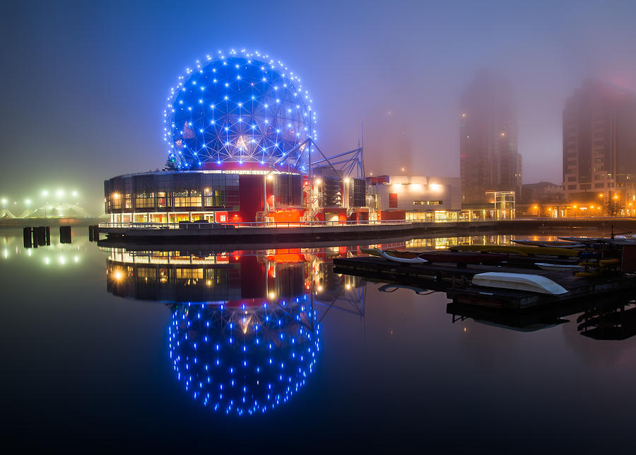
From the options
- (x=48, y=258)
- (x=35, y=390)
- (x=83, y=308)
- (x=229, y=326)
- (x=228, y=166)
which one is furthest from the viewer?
(x=228, y=166)

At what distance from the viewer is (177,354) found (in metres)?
7.52

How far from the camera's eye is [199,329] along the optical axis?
9203 millimetres

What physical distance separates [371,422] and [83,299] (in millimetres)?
11247

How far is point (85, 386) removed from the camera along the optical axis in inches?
240

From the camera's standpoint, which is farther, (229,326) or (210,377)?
(229,326)

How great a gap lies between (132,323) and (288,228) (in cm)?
3139

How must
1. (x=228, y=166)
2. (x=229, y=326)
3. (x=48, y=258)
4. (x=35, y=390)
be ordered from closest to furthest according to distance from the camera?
(x=35, y=390), (x=229, y=326), (x=48, y=258), (x=228, y=166)

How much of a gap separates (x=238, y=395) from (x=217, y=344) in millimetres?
2374

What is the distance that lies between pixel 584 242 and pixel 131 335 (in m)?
19.0

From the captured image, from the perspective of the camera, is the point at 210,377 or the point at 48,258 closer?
the point at 210,377

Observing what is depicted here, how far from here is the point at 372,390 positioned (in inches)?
231

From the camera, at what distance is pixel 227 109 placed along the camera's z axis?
50531 mm

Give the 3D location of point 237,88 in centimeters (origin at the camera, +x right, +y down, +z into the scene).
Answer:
(-951, -1642, 5106)

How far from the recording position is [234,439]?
15.5 feet

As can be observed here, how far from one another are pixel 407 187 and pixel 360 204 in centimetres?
1859

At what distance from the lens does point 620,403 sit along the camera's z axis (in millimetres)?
5492

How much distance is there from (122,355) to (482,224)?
234 feet

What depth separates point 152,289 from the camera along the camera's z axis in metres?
14.7

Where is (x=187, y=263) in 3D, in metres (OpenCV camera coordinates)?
(-6.81, 1.88, 22.50)

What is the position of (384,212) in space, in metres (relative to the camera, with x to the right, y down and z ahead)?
(10.18, -2.29, 66.38)

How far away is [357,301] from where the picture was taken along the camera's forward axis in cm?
1215

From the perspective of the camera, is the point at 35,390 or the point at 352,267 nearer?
the point at 35,390
